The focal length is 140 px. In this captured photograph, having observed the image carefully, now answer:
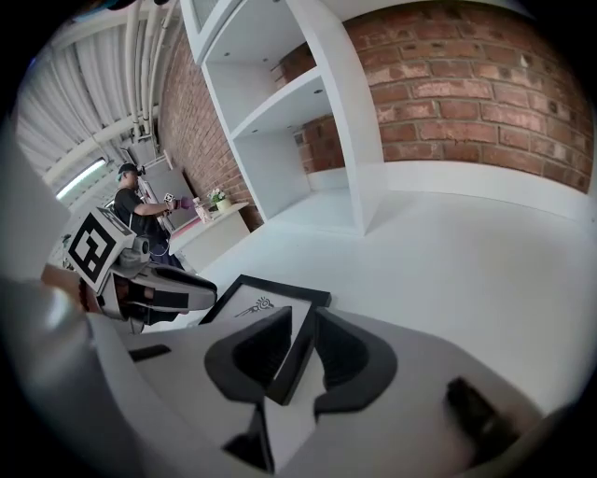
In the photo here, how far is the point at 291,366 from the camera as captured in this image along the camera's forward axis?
9.7 centimetres

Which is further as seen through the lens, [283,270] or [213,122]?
[213,122]

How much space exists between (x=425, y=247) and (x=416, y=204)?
0.146 meters

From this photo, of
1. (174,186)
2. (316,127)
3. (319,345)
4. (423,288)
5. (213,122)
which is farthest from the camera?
(174,186)

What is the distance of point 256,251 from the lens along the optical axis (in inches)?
11.69

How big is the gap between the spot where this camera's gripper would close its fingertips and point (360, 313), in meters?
0.074

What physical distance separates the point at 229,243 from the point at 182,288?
2.854 feet

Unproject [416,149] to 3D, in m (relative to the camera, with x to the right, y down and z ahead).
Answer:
(0.335, -0.256, 0.304)

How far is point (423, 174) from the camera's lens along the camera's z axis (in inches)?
10.78

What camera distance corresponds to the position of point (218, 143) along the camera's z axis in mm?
817

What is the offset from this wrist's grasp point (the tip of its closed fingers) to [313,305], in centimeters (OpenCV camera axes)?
(2.0, 2.1, 3.7)

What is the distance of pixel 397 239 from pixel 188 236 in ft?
3.528

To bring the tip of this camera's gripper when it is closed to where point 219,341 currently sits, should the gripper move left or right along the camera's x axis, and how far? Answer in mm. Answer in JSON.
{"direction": "left", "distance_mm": 29}

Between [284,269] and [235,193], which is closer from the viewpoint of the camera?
[284,269]

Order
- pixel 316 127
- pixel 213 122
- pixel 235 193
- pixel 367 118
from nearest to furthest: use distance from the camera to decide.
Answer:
1. pixel 367 118
2. pixel 316 127
3. pixel 213 122
4. pixel 235 193

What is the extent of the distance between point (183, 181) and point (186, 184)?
61 mm

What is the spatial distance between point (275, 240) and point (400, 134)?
0.463 metres

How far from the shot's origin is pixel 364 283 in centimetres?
15.6

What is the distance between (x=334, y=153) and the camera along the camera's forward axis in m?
0.466

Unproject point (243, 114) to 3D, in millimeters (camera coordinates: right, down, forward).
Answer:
(-151, -321, 284)

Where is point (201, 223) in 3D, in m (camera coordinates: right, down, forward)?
(-0.799, -0.110, 0.979)

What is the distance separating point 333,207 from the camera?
334mm

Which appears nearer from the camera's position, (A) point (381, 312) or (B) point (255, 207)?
(A) point (381, 312)

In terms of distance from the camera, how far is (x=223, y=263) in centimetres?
30.1

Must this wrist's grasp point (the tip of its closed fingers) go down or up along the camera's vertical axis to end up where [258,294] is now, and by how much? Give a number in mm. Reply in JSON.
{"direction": "down", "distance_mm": 26}

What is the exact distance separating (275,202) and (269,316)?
36.3cm

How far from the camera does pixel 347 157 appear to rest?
17.0cm
